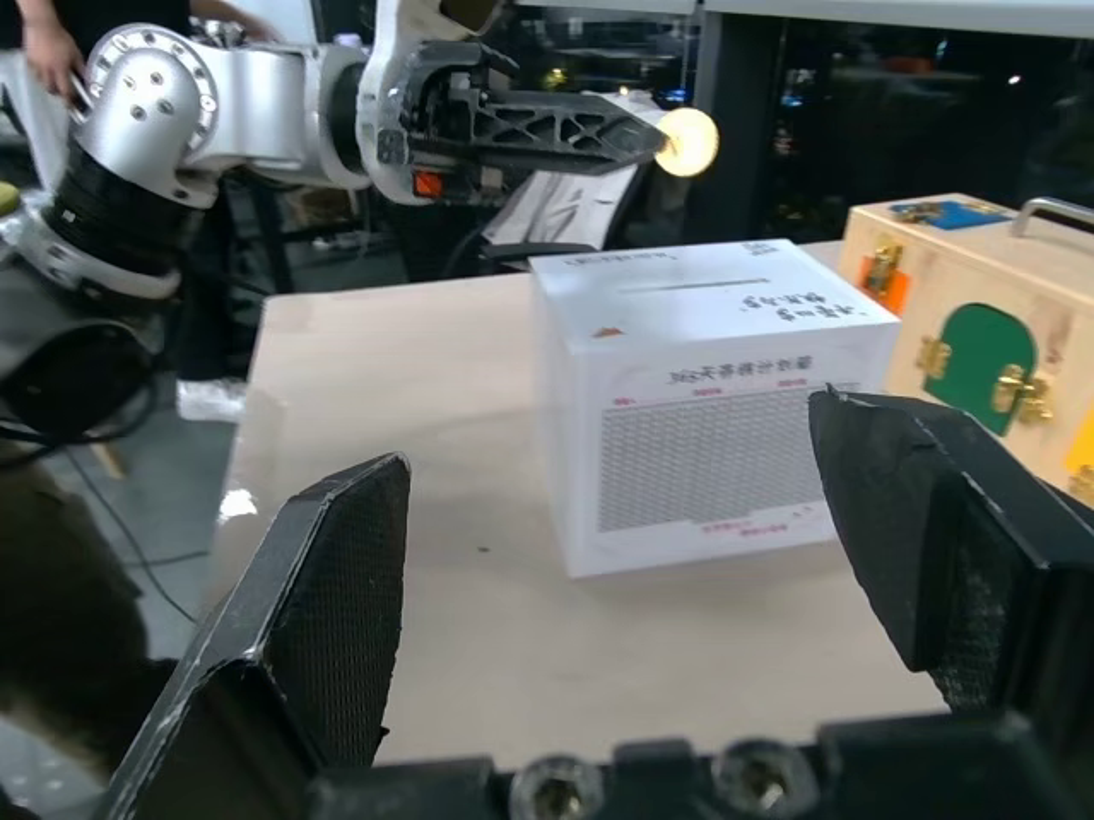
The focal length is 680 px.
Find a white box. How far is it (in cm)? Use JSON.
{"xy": [717, 402], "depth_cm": 32.1}
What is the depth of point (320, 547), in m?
0.07
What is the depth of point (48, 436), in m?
0.33
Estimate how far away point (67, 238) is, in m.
0.30
